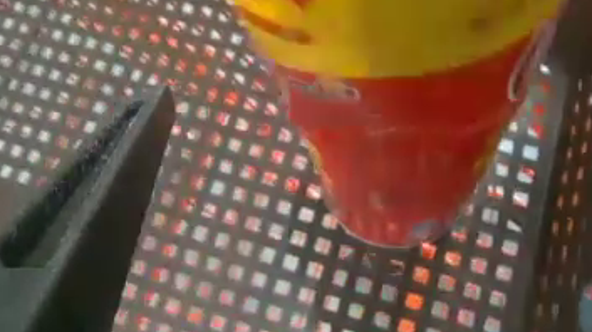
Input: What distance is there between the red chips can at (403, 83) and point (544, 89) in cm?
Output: 19.5
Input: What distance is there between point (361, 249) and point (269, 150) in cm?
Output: 6.2
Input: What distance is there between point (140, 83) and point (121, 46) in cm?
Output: 2.5
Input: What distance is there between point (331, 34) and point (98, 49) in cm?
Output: 25.3
